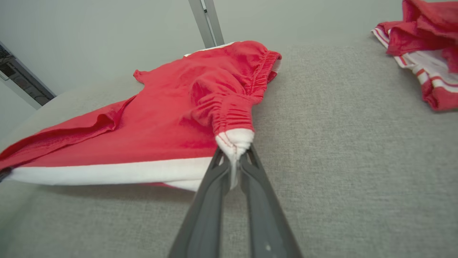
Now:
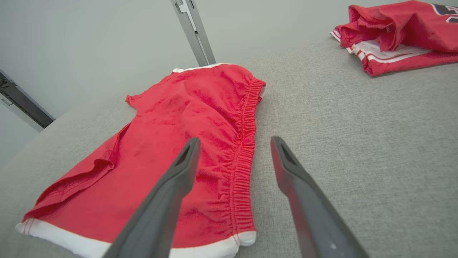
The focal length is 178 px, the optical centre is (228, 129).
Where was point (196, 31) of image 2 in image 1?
[205, 10]
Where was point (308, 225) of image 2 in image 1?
on the gripper
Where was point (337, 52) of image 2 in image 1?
[382, 61]
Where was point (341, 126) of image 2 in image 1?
[388, 194]
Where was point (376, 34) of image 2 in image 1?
[442, 45]
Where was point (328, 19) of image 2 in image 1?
[362, 8]
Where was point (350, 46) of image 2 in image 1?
[401, 56]
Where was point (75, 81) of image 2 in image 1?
[74, 58]
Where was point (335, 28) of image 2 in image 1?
[379, 26]
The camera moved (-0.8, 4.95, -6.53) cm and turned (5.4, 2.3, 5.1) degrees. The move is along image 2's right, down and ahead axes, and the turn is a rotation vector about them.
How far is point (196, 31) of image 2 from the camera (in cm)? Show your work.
Same point in image 1: (205, 10)
Lens distortion: small
With the camera's turn undone = (205, 10) rotated by (-5.4, -2.3, -5.1) degrees = (190, 35)
Disparity in x = 190 - 196 = -6 px, too small to triangulate
Depth ≈ 69.3 cm
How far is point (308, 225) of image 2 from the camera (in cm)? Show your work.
Same point in image 1: it moves with the camera, so can't triangulate
Depth ≈ 6.2 cm
